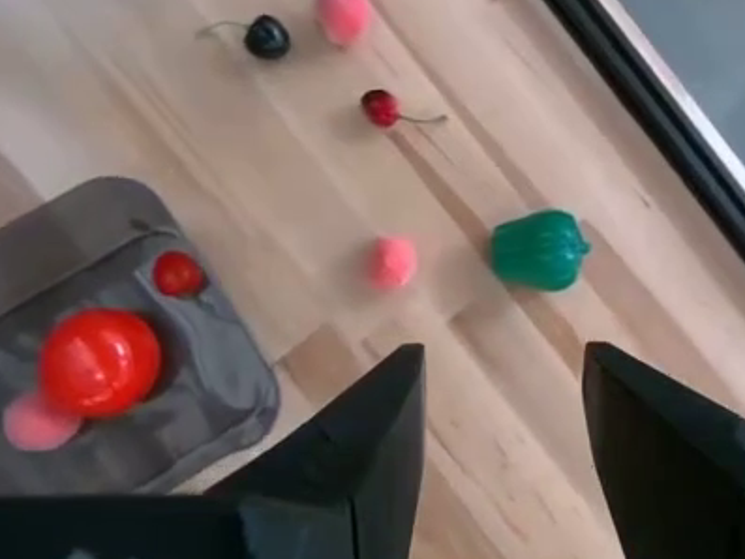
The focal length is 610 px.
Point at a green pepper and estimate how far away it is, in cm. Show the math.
Location: (541, 248)
Endpoints: (488, 250), (590, 250)
Apparent size = 590 - 488 = 102 px
Real size ≈ 5.9 cm
Distance from the camera = focal length × real size / apparent size = 610 × 5.9 / 102 = 35.3 cm
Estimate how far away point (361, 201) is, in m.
0.371
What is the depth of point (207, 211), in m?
0.355
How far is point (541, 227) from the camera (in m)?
0.347
